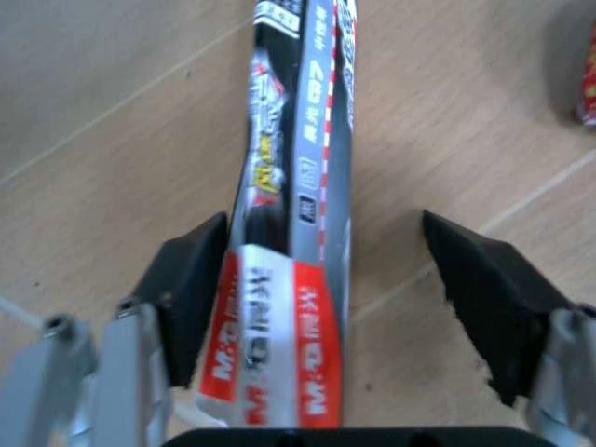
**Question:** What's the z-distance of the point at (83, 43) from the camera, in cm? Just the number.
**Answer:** 19.3

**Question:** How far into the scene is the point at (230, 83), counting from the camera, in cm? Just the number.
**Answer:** 16.3

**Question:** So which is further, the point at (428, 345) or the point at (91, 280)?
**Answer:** point at (91, 280)

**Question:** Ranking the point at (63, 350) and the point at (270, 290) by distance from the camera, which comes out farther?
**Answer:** point at (270, 290)

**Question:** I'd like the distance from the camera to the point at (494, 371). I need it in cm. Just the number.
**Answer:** 8.8

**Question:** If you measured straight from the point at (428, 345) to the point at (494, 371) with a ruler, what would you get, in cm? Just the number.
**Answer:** 2.5

